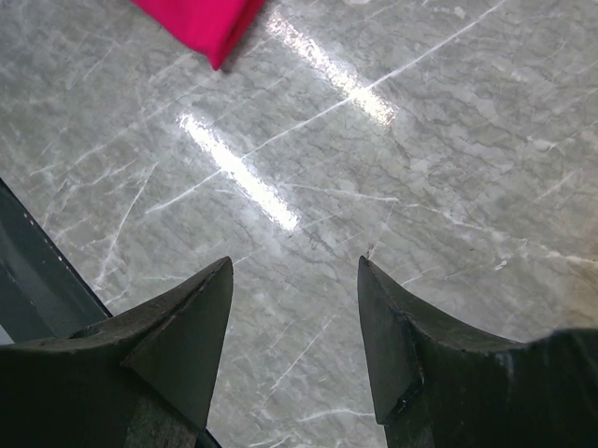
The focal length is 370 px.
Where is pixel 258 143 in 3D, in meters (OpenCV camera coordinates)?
(-0.039, -0.064, 0.300)

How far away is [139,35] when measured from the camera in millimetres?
329

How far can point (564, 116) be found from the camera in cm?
23.4

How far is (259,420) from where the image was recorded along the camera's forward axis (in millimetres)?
314

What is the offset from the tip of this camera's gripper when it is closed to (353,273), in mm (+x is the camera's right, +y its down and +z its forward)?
(42, 21, 133)

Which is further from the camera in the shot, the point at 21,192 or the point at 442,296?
the point at 21,192

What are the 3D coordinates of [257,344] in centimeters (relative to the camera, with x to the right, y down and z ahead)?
(-4.1, 10.4, 31.0)

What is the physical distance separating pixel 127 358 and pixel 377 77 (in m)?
0.256

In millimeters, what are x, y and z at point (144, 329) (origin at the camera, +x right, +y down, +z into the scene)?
(-35, 23, 78)

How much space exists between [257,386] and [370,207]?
180mm

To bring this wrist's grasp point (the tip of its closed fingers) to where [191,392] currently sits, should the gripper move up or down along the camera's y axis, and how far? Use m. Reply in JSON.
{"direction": "down", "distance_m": 0.027}

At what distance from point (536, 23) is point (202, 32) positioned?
241mm

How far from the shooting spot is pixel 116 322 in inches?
3.34

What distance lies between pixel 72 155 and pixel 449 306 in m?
0.372

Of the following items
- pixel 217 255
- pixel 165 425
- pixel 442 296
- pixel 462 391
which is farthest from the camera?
pixel 217 255

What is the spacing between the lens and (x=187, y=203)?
324 millimetres

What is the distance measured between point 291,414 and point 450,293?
0.540 feet

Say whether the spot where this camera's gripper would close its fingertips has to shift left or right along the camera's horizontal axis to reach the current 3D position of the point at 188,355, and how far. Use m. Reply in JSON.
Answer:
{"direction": "left", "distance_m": 0.025}

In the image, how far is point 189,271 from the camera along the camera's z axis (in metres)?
0.327

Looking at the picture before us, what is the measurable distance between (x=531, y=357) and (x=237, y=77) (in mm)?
306

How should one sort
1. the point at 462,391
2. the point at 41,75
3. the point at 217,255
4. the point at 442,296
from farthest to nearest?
the point at 41,75, the point at 217,255, the point at 442,296, the point at 462,391

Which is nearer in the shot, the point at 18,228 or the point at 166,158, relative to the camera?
the point at 166,158

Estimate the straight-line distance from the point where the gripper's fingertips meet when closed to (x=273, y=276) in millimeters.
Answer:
157

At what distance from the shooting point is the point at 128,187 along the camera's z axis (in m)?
0.343

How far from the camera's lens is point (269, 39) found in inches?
11.49

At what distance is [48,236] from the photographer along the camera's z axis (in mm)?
379
